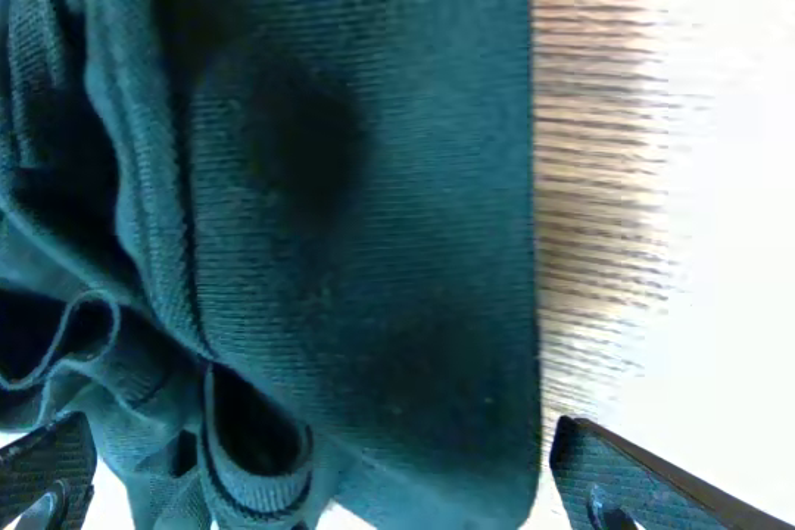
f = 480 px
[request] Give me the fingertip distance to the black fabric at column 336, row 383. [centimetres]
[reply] Looks like 2.1 centimetres.
